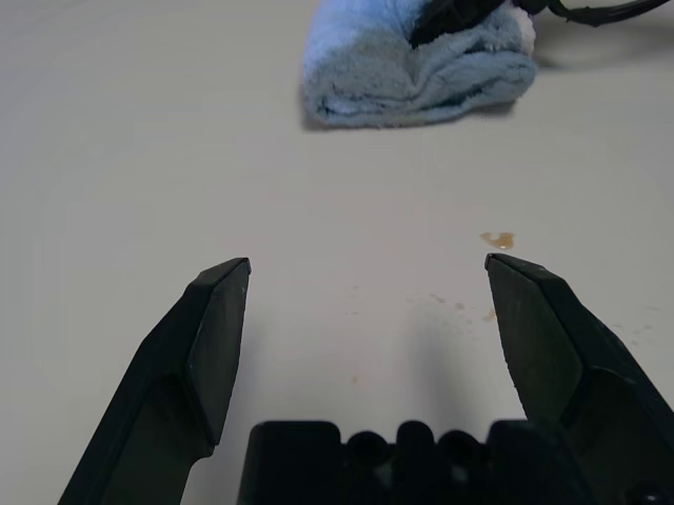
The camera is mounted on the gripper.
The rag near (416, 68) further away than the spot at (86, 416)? Yep
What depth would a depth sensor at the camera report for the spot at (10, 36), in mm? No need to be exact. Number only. 373
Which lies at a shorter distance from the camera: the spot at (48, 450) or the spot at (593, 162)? spot at (48, 450)
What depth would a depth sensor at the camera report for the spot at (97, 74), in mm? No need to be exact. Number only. 325
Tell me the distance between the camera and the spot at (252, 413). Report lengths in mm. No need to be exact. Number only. 159
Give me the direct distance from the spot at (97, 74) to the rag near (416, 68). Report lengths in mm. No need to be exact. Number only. 250
